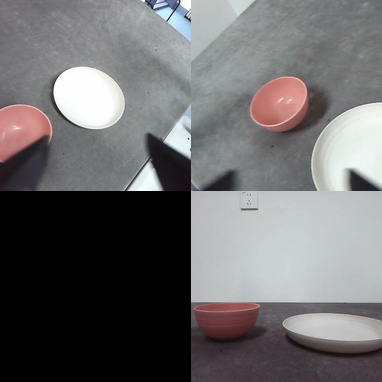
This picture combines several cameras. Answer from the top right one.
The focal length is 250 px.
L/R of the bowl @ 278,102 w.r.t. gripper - left
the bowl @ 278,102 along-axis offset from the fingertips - 413 mm
